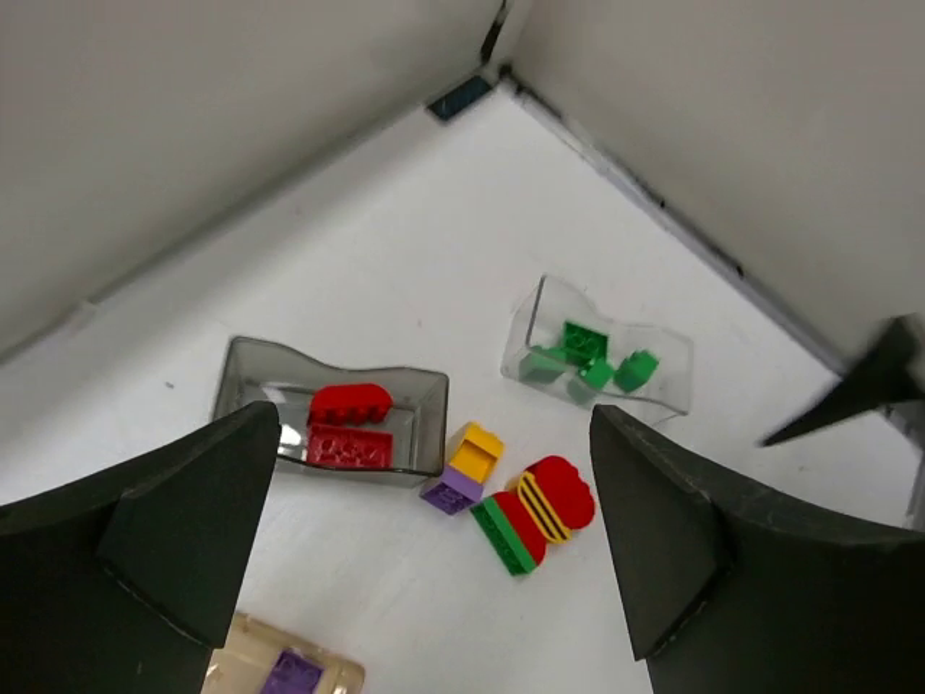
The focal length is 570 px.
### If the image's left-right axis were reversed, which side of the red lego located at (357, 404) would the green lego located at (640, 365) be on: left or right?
left

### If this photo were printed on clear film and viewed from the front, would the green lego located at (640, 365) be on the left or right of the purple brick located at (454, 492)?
right

